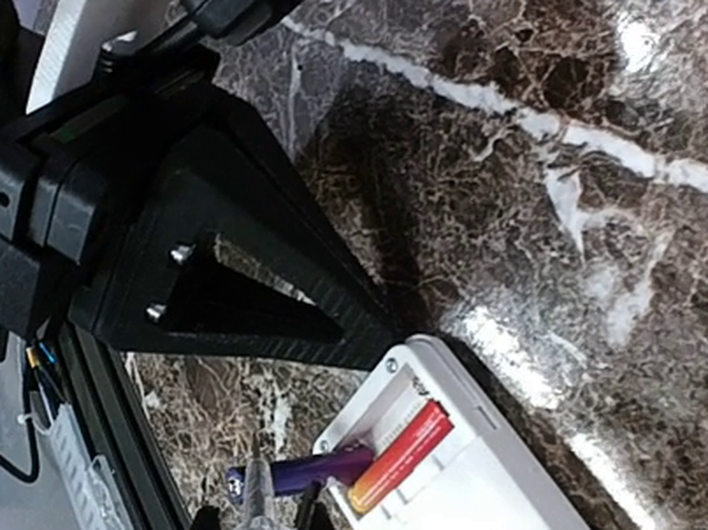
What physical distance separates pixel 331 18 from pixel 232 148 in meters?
0.077

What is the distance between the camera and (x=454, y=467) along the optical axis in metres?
0.136

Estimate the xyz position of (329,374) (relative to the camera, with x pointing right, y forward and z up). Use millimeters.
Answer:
(-7, 188, -35)

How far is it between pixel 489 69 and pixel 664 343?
0.263ft

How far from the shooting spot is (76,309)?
5.91 inches

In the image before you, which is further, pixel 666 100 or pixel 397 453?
pixel 397 453

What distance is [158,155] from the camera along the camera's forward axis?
12.5 cm

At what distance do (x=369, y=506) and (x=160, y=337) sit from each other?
72mm

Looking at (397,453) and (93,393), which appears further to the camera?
(93,393)

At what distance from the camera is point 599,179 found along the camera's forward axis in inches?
5.10

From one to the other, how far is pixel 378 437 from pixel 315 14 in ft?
0.453

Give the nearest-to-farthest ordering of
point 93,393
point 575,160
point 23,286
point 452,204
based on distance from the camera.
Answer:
point 23,286, point 575,160, point 452,204, point 93,393

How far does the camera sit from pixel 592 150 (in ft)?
0.428

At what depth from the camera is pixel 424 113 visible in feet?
0.538

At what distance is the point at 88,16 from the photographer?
0.110 meters

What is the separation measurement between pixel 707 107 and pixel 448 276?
0.255 ft

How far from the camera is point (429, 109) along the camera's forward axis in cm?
16.3

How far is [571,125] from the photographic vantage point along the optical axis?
134 millimetres

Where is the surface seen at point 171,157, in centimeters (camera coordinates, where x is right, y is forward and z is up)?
(-3.9, 12.4, 2.3)

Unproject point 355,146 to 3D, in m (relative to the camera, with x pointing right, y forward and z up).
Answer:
(0.001, 0.182, 0.036)

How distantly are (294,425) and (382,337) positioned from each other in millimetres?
61

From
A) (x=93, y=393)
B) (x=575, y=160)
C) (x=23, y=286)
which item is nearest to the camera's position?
(x=23, y=286)
